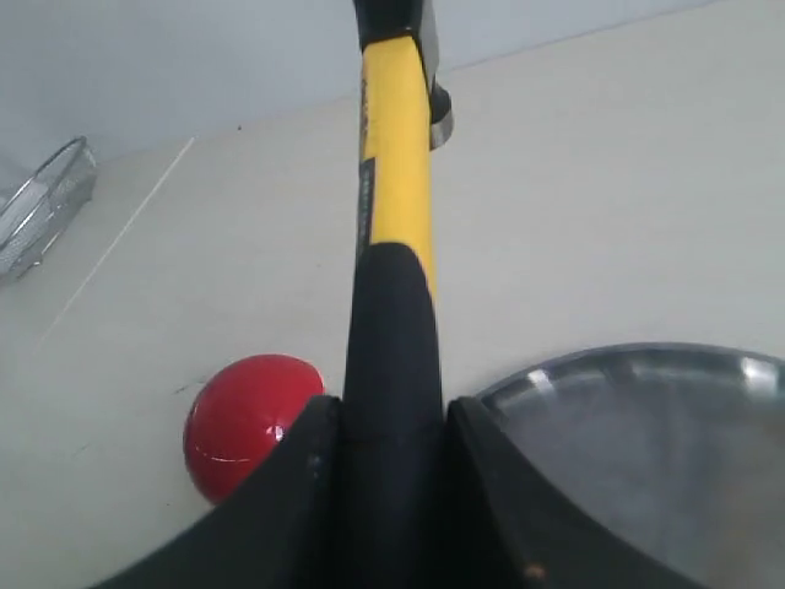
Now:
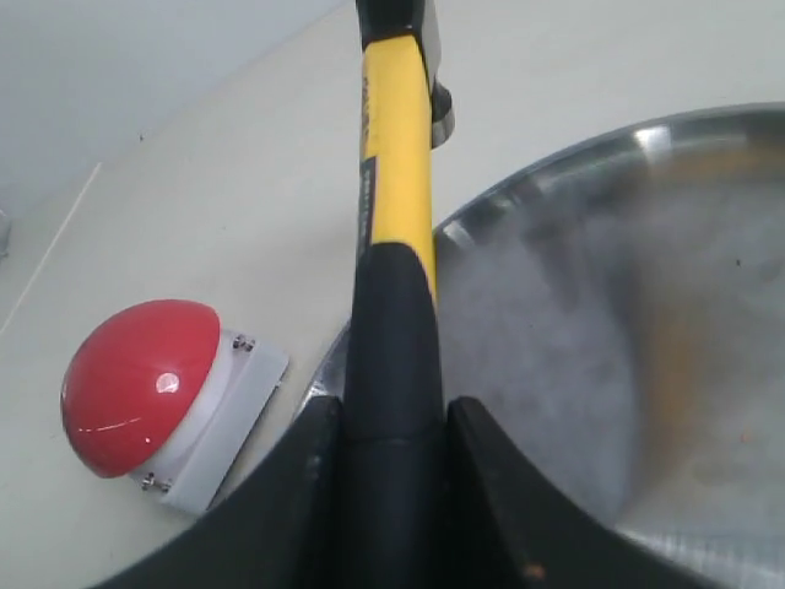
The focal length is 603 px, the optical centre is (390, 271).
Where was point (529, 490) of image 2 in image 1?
on the gripper
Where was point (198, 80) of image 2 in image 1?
[306, 93]
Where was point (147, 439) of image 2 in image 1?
hidden
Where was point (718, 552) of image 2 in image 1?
out of view
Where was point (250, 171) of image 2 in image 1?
[348, 212]
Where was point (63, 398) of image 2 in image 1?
[182, 421]
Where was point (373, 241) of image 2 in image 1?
moved
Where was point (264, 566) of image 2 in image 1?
on the gripper
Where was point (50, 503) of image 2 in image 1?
[131, 474]
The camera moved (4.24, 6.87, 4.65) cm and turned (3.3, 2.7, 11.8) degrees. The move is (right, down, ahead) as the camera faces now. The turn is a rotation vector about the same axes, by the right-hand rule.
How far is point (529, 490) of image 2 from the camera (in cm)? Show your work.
Same point in image 1: it moves with the camera, so can't triangulate
Depth by eye ≈ 8.2 cm
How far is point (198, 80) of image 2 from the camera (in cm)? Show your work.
Same point in image 1: (306, 93)
Lens distortion: small
Corrected for the turn = (306, 93) rotated by (-3.3, -2.7, -11.8) degrees = (247, 152)
Shift in y = 152 - 80 = 72 px
Pixels from centre = 152 - 271 = -119 px
Depth = (focal length * move down - pixels from centre * move ahead) / shift = (603 * 6.87 - (-119) * 4.65) / 72 = (4142.61 - (-553.35)) / 72 = 4695.96 / 72 = 65.2 cm
